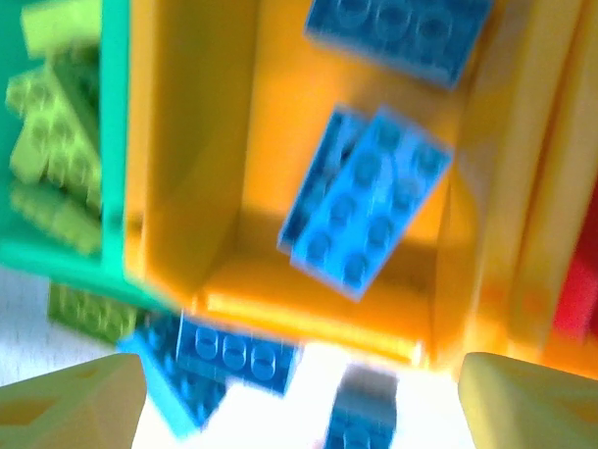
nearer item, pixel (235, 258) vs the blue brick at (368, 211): blue brick at (368, 211)
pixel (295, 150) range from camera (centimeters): 18.6
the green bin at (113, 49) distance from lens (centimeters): 11.9
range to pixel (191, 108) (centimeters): 13.9
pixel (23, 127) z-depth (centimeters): 20.3
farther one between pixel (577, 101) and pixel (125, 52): pixel (125, 52)
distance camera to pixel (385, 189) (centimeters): 13.8
